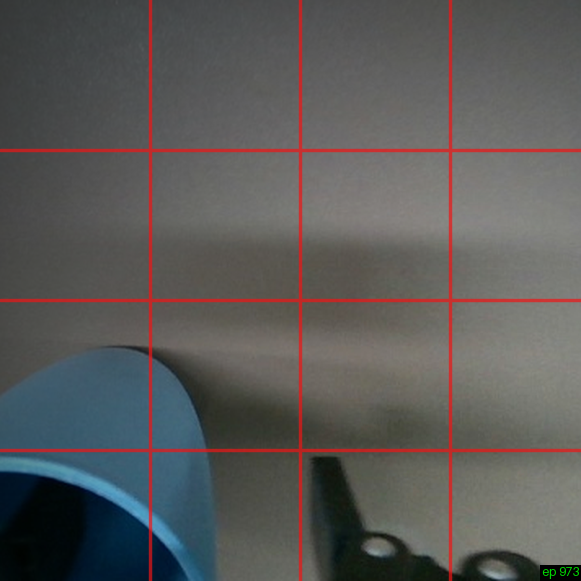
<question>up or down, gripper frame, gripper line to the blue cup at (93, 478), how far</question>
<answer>2.4cm up in the tool frame.</answer>
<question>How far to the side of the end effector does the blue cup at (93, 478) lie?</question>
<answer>1.6cm to the left, approximately.</answer>
